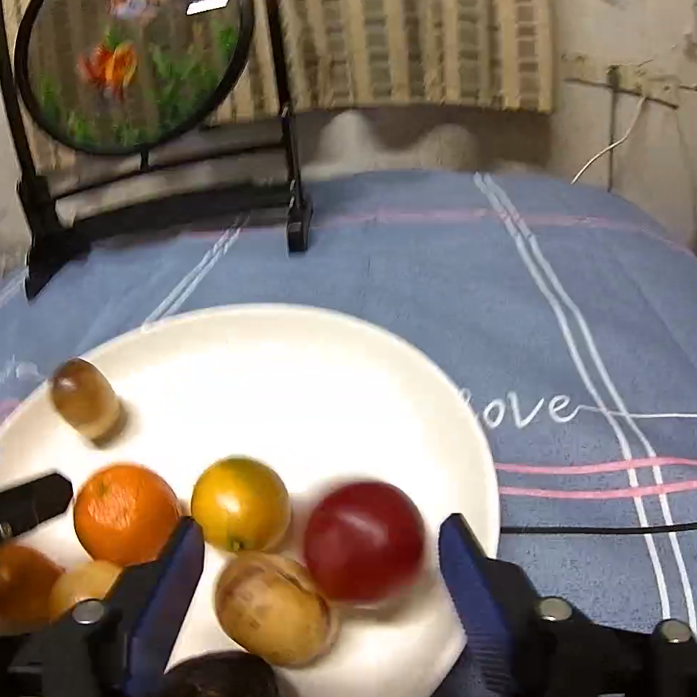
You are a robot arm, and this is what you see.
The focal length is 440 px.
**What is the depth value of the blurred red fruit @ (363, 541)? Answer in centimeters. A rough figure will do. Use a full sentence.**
The blurred red fruit @ (363, 541) is at a depth of 12 cm.

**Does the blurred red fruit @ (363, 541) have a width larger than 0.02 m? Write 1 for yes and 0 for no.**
1

